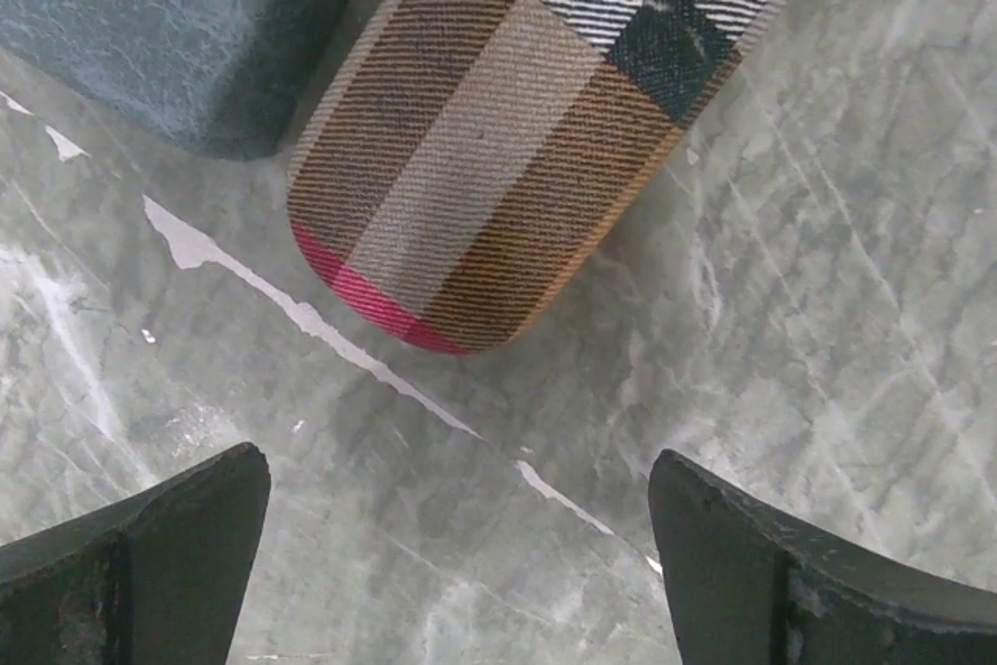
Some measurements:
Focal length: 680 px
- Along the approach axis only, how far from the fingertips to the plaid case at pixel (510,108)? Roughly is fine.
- approx. 3 cm
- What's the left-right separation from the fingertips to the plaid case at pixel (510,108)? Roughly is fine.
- 1 cm to the right
